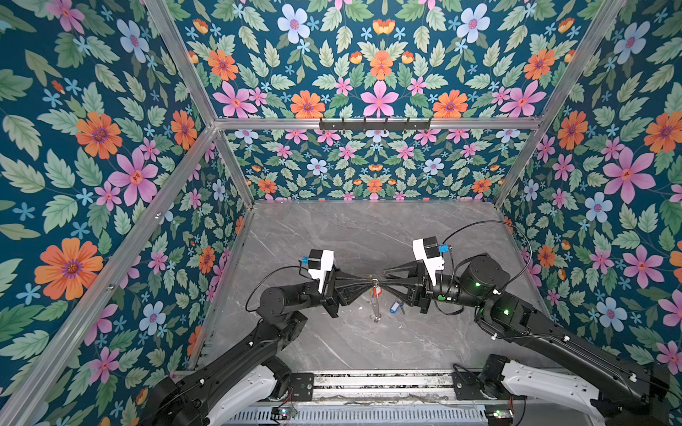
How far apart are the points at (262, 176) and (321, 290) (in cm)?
79.6
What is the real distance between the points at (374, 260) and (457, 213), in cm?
46.1
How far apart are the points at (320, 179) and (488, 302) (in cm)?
88.4
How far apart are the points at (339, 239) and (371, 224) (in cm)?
16.0
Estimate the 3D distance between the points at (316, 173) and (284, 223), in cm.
26.3
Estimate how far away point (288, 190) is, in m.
1.221
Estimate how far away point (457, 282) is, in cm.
51.1
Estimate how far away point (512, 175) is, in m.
1.128
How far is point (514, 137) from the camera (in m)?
1.014
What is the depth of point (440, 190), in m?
1.229
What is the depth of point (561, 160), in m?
0.888
